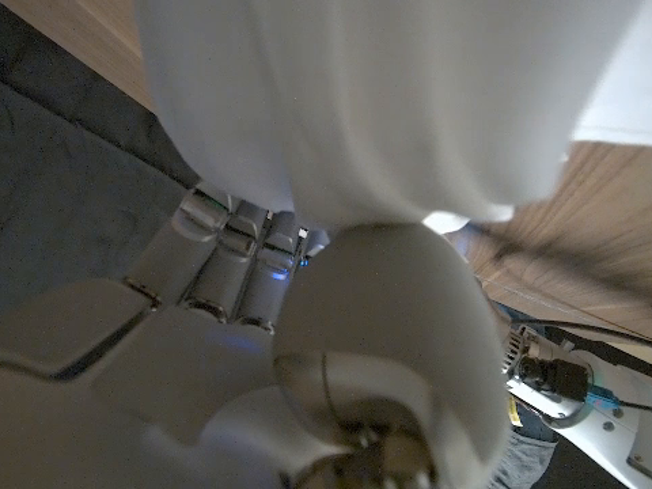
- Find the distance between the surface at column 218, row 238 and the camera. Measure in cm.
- Roughly 10.5 cm.
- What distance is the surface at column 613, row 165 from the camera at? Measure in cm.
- Roughly 14.4 cm.
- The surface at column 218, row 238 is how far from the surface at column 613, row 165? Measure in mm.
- Roughly 173 mm.
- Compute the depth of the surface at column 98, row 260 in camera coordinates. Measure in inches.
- Roughly 21.5 in.
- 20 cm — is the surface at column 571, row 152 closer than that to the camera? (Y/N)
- Y.
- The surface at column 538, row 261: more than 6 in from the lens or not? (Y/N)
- Y.
